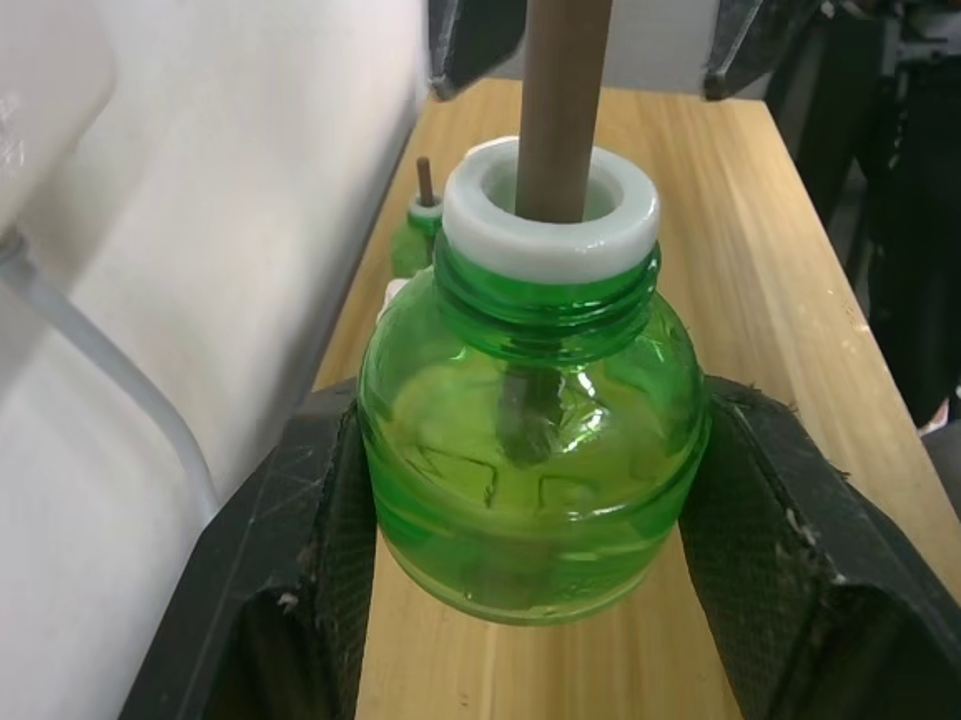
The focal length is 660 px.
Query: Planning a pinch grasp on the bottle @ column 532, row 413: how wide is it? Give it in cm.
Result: It measures about 3.9 centimeters.
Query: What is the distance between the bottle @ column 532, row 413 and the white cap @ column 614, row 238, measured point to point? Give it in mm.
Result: About 20 millimeters, straight-line.
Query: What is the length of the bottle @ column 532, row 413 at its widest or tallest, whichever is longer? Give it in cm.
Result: It comes to about 5.8 centimeters.
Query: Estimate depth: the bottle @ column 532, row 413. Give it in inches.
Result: Somewhere near 2.7 inches.
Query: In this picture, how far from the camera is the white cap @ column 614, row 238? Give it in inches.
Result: Maybe 2.4 inches.
